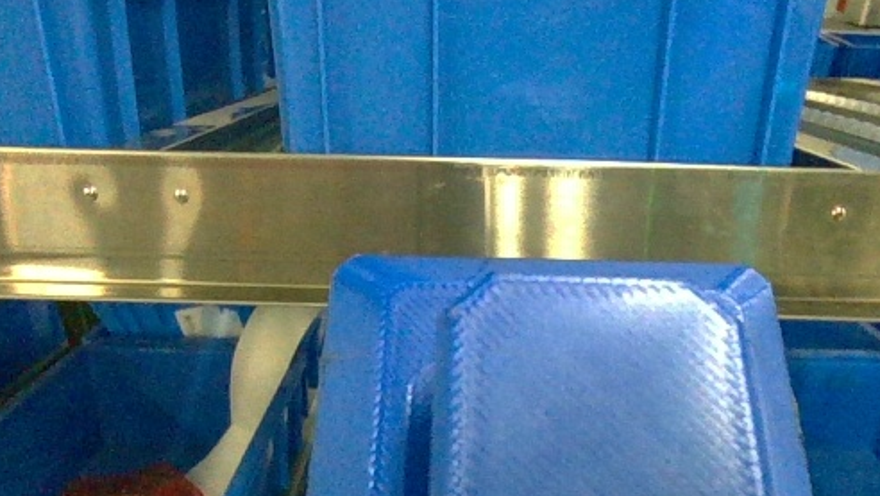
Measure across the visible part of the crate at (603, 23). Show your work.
Real size ≈ 30.9 cm
Edge pixels: (272, 17), (815, 27)
Size in pixels = √((815 − 272)² + (27 − 17)²) = 543 px
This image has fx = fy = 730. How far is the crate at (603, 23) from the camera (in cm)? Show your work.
Distance from the camera = focal length × real size / size in pixels = 730 × 30.9 / 543 = 41.5 cm
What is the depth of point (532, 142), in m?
0.434
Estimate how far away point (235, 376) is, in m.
1.070
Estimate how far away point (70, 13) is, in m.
0.425
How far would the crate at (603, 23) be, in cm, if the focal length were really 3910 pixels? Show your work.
Distance from the camera = focal length × real size / size in pixels = 3910 × 30.9 / 543 = 222.5 cm
